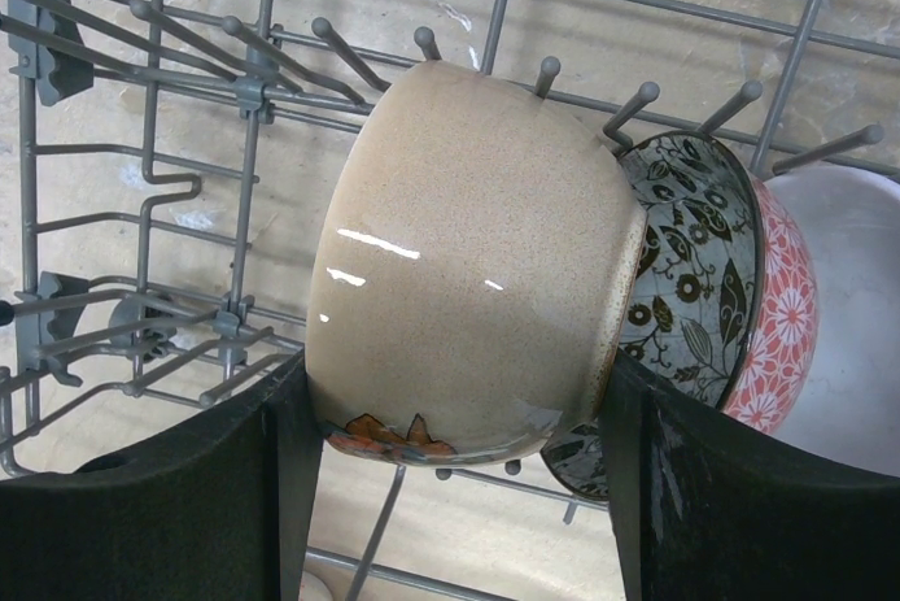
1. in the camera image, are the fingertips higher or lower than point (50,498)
Higher
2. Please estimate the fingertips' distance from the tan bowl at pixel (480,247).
About 1.8 in
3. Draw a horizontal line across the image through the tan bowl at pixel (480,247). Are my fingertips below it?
Yes
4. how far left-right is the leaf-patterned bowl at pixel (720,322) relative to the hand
2.3 in right
